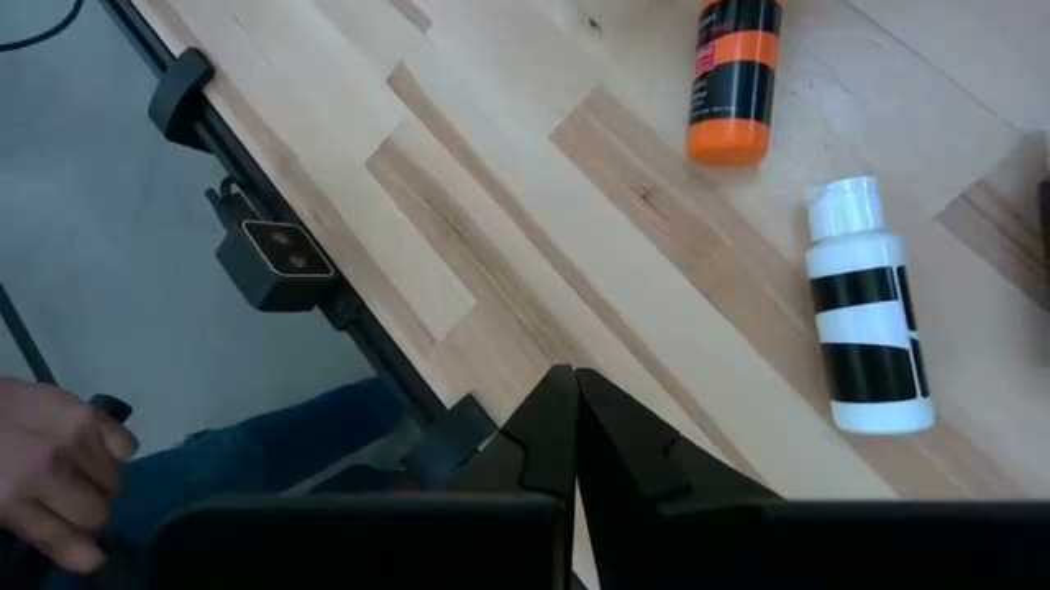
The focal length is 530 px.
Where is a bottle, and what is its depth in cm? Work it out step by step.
Location: (855, 256)
Edges: (841, 181), (886, 433)
Size in pixels = sqrt((886 - 841)**2 + (433 - 181)**2) = 256 px
Actual size ~ 9.7 cm
Distance from the camera = focal length * actual size / size in pixels = 530 * 9.7 / 256 = 20.1 cm
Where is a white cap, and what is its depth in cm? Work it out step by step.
Location: (844, 205)
Edges: (838, 180), (848, 231)
Size in pixels = sqrt((848 - 838)**2 + (231 - 180)**2) = 52 px
Actual size ~ 2.1 cm
Distance from the camera = focal length * actual size / size in pixels = 530 * 2.1 / 52 = 21.4 cm
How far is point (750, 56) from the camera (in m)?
0.213
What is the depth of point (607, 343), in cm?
26.6
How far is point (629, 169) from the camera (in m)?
0.263
